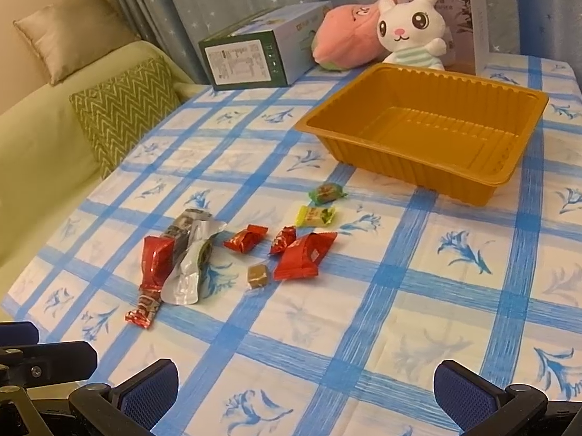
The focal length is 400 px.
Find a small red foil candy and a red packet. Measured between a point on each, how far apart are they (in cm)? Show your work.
Small red foil candy: pixel (252, 236), depth ≈ 43.9 cm
Red packet: pixel (284, 238), depth ≈ 41.9 cm
Offset across the image ≈ 3.7 cm
Depth offset = 43.9 - 41.9 = 2.0 cm
Straight-line distance = √(offset across the image² + depth offset²) = √(3.7² + 2.0²) = 4.2 cm
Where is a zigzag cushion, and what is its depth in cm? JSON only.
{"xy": [123, 107], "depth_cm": 127.7}
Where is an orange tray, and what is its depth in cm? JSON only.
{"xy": [452, 134], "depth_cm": 49.6}
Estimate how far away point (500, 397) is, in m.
0.089
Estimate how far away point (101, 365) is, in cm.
38.3
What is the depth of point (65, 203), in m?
1.375
